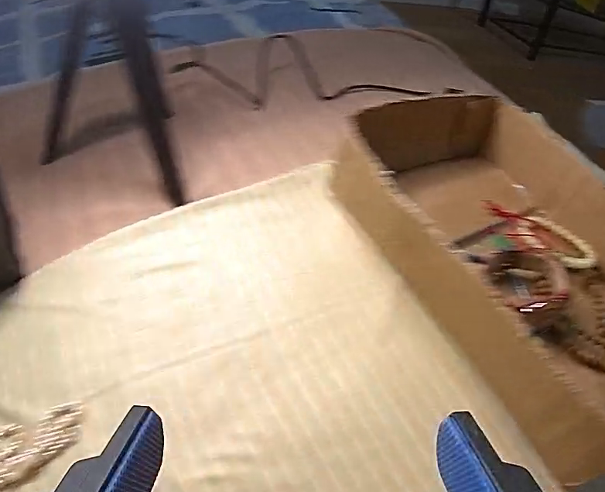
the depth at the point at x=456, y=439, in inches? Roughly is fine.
4

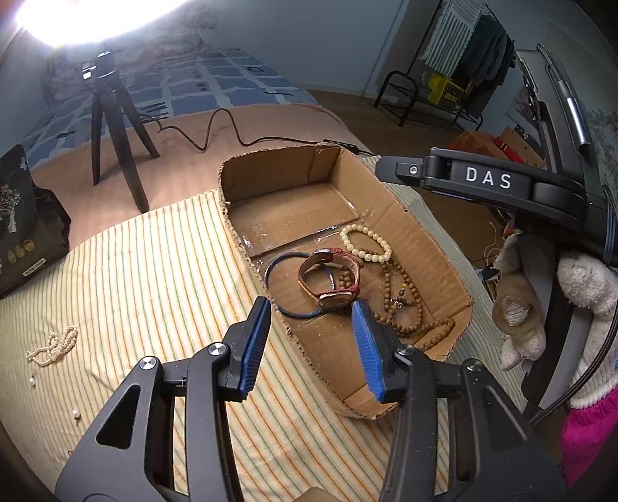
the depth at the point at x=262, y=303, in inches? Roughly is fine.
4

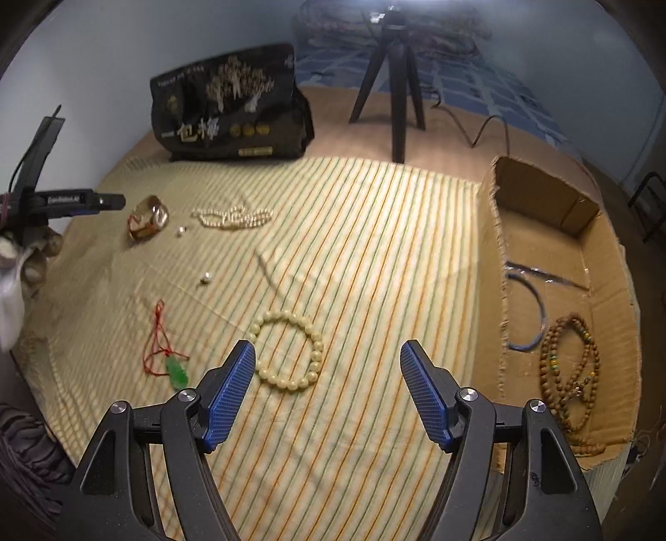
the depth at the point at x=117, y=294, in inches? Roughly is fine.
9

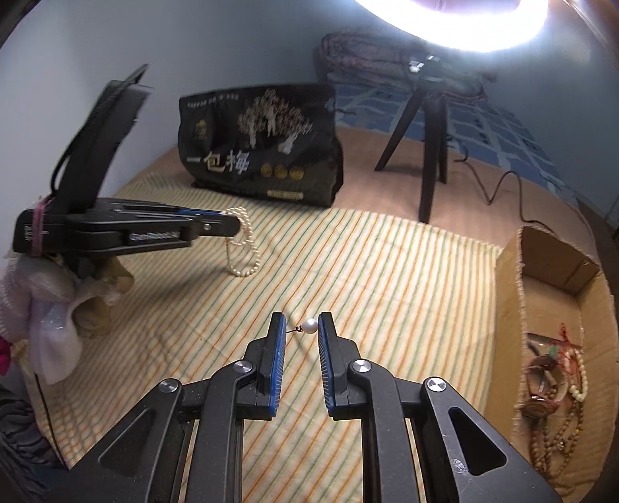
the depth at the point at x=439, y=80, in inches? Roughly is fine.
8

